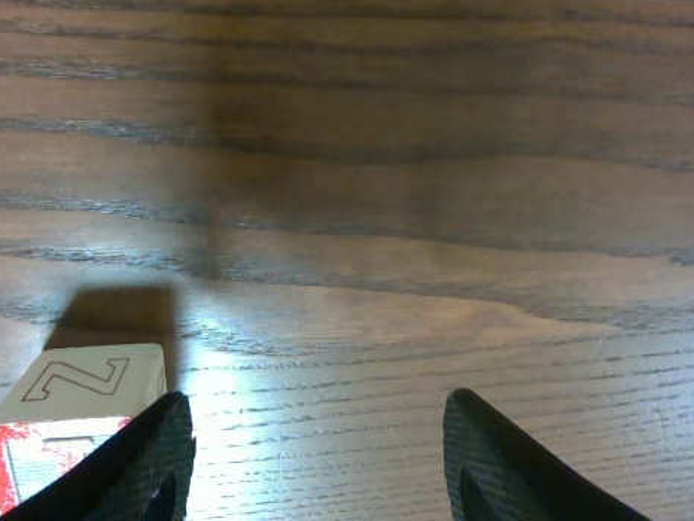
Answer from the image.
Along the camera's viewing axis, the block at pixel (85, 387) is 11 centimeters out.
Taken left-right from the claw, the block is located 5 centimeters to the left.
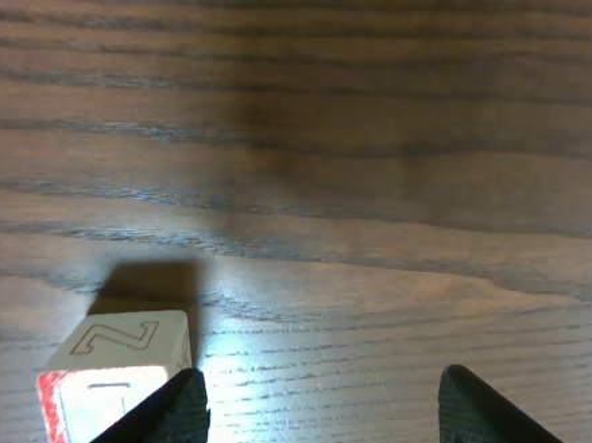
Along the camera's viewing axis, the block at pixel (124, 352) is 11 centimeters out.
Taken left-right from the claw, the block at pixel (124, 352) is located 5 centimeters to the left.
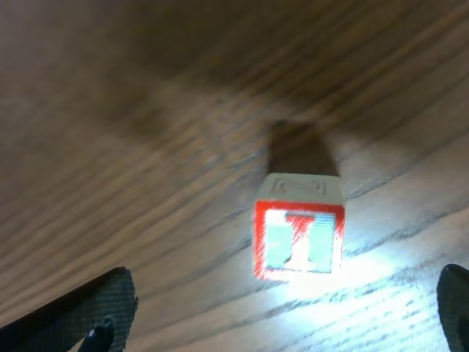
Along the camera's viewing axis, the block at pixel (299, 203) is 10 centimeters out.
